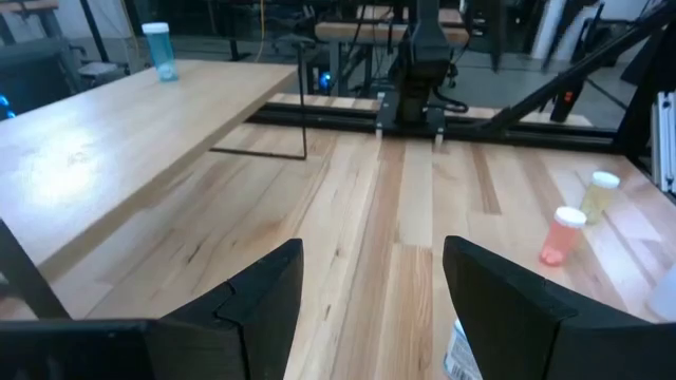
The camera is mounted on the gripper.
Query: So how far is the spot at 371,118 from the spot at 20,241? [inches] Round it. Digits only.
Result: 22
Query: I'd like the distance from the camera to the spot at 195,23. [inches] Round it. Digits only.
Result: 152
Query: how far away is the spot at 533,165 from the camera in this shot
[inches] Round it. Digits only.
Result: 21
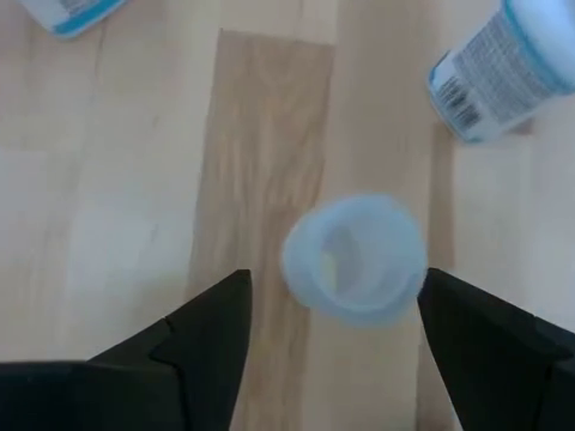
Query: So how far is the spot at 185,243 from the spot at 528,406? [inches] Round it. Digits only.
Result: 5
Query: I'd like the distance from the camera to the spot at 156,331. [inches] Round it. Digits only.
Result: 3
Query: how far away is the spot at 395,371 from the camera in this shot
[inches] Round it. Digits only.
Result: 6
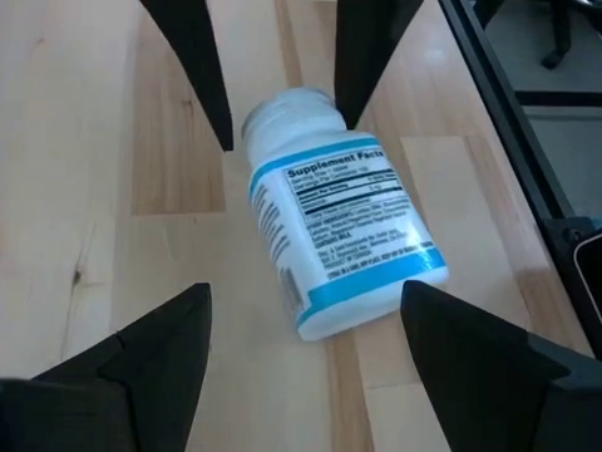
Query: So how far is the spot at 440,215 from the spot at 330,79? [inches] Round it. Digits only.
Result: 3
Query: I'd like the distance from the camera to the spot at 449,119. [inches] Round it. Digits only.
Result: 8
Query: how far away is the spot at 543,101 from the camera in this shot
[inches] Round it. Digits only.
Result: 55
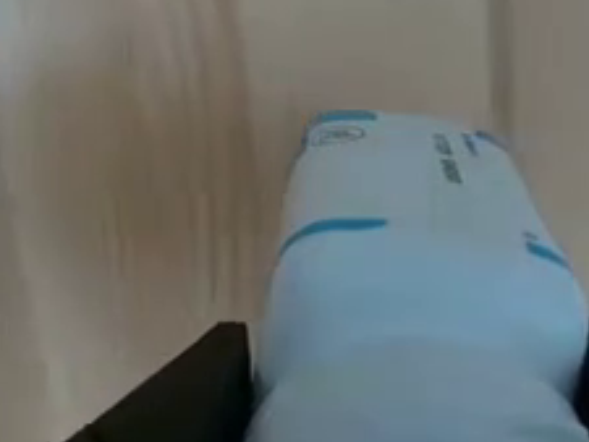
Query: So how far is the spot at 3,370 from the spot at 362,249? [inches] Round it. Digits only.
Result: 4
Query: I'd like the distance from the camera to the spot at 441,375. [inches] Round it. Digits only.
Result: 3
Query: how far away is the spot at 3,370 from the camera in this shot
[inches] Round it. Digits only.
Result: 6
